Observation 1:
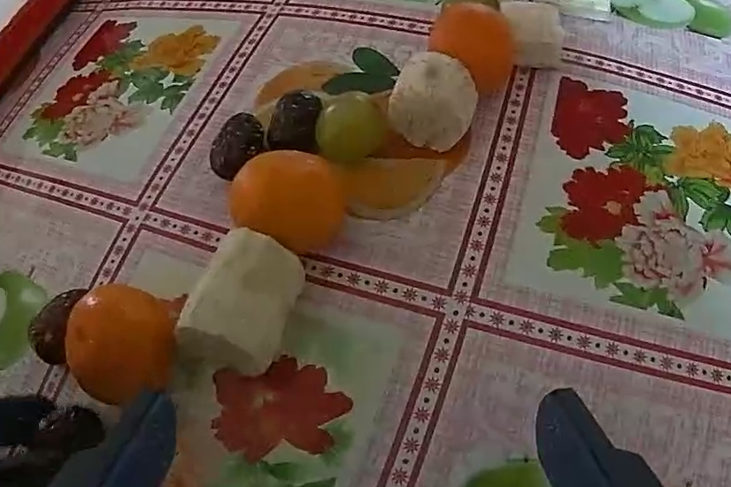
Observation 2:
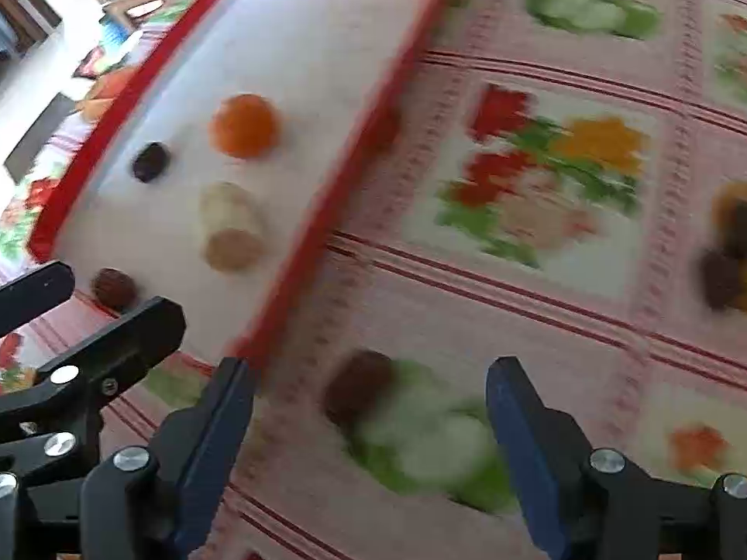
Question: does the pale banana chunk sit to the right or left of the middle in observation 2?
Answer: left

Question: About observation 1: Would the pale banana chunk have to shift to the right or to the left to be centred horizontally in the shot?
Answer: right

